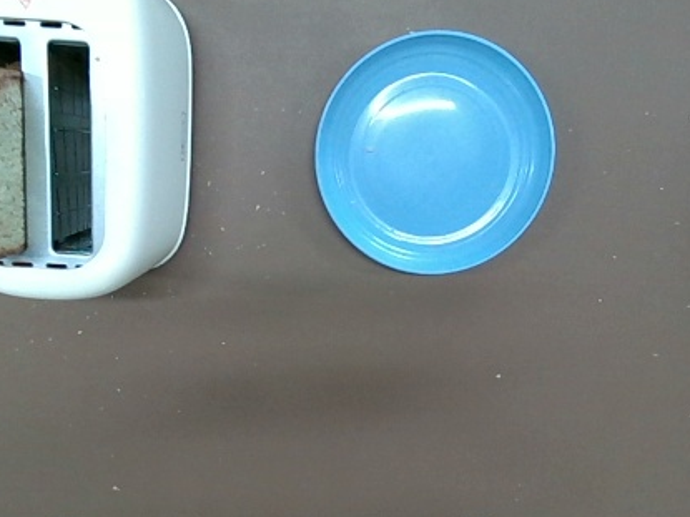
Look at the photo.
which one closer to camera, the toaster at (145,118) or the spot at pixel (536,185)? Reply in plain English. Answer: I'd say the toaster at (145,118).
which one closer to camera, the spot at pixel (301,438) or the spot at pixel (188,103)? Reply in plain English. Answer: I'd say the spot at pixel (188,103).
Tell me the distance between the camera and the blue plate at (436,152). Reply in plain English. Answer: That's 555 mm.
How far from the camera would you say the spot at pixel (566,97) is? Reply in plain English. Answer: It's about 562 mm away.
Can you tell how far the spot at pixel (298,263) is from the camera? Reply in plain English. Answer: Close to 572 mm.
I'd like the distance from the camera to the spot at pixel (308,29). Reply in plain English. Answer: 540 mm from the camera.
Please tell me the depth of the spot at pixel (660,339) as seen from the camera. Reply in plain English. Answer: About 603 mm from the camera.
